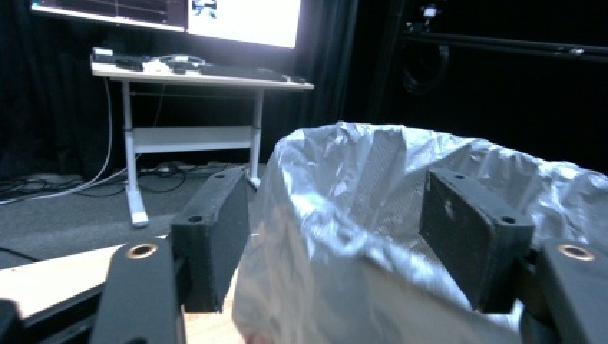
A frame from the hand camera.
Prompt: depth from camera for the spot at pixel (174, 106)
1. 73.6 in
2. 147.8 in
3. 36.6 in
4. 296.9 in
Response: 1

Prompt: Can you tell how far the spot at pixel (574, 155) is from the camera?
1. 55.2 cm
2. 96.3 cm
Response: 2

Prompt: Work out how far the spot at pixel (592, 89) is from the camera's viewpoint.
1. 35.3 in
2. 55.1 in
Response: 1

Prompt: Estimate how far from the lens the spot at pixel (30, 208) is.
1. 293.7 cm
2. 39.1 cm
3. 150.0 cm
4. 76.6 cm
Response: 3

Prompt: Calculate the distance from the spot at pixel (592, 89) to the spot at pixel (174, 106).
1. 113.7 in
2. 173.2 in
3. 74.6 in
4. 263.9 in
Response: 3

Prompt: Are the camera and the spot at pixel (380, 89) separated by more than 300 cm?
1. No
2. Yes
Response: 1

